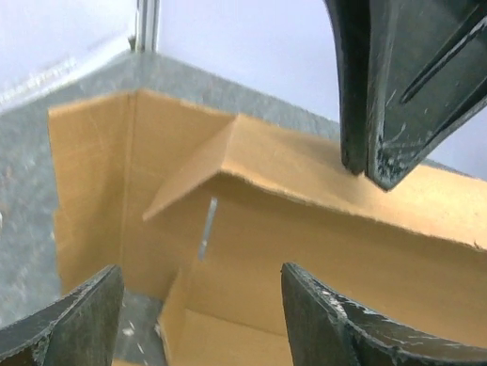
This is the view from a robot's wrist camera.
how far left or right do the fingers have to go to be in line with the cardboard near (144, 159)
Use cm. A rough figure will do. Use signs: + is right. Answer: -4
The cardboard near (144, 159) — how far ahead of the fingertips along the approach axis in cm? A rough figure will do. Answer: 12
